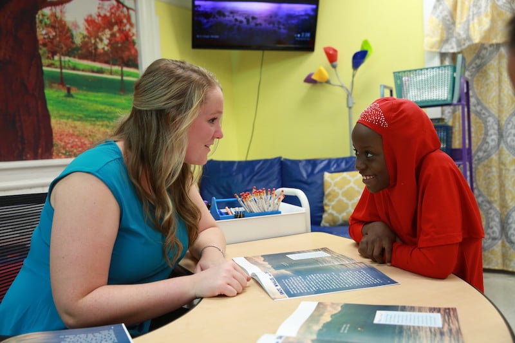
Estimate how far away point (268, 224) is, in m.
1.55
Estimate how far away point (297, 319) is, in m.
0.81
